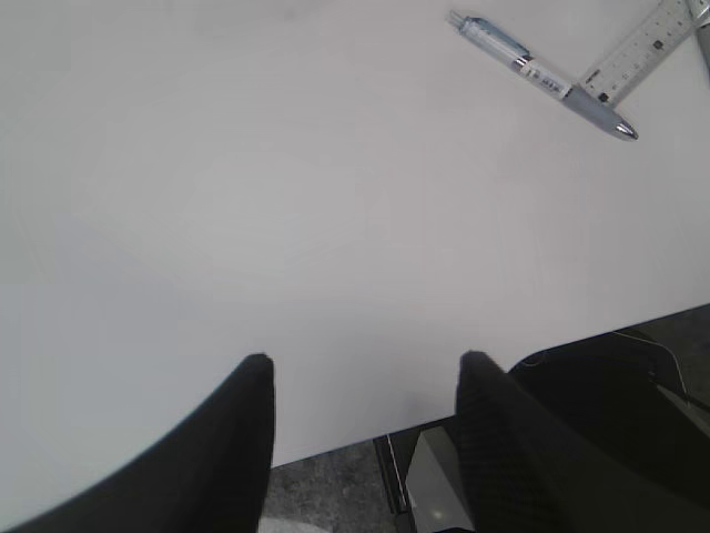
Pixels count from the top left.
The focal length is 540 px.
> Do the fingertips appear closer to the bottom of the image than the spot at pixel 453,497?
No.
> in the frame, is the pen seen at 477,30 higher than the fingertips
Yes.
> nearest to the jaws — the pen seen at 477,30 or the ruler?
The pen.
